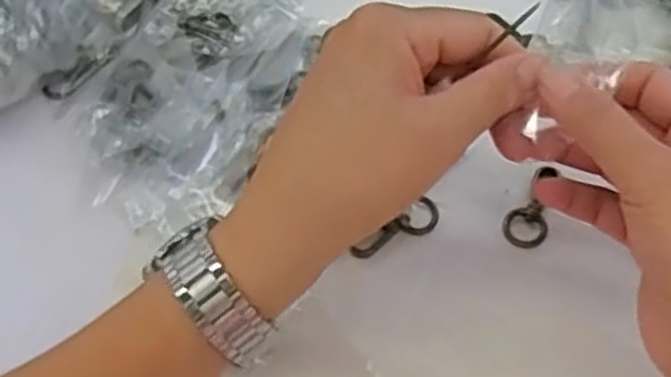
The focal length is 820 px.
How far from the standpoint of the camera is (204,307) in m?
0.32

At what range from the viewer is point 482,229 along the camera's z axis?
0.43 m

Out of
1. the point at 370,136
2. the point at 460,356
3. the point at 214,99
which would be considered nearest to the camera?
the point at 370,136

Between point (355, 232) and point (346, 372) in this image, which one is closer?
point (355, 232)

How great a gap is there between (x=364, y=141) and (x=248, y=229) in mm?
57

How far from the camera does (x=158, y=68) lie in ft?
1.60

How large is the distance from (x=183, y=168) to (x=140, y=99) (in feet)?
0.18

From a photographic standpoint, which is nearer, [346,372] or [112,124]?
[346,372]

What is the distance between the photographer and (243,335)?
12.95 inches

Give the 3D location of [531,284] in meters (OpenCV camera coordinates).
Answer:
(0.097, 0.047, 0.407)

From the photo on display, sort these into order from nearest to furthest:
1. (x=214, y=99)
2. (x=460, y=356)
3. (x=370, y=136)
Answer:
(x=370, y=136), (x=460, y=356), (x=214, y=99)

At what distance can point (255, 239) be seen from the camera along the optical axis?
32.2 cm

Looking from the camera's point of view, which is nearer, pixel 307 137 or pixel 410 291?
pixel 307 137

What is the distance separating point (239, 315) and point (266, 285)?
0.01 meters

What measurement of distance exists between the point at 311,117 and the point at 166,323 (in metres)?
0.10

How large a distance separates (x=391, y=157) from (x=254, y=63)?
17.8cm

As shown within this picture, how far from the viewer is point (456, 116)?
0.33 meters

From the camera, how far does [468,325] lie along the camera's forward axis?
402mm

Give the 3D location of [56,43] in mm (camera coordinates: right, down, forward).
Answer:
(-164, -86, 481)

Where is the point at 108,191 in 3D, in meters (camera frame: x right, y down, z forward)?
(-0.124, 0.001, 0.457)

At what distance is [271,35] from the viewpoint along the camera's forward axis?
491 millimetres

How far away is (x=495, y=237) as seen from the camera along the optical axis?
425 millimetres

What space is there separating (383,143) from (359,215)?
30mm
